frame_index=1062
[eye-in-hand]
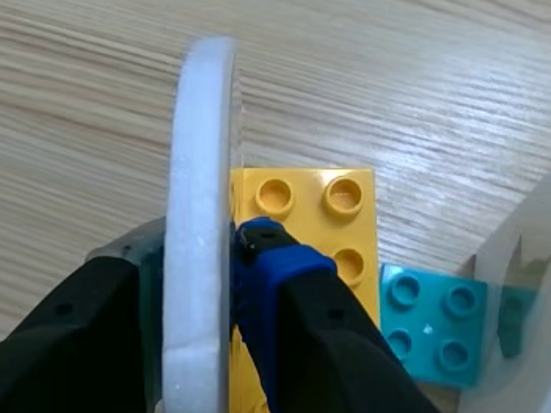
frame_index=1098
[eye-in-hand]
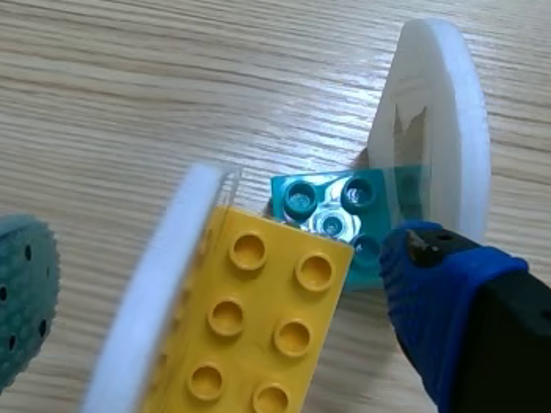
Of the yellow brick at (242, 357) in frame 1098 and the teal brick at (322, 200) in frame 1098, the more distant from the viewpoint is the teal brick.
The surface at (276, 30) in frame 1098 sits 22.2 centimetres from the camera.
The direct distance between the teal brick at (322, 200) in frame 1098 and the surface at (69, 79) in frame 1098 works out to 9.9 centimetres.
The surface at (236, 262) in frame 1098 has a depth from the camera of 13.5 centimetres.
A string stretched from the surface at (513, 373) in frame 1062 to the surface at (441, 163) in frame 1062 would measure 9.5 centimetres.
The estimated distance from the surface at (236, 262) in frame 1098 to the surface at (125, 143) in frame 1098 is 8.8 centimetres.
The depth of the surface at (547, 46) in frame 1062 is 24.5 centimetres.
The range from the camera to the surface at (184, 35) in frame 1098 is 21.8 centimetres.
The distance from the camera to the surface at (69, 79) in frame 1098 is 21.0 centimetres.
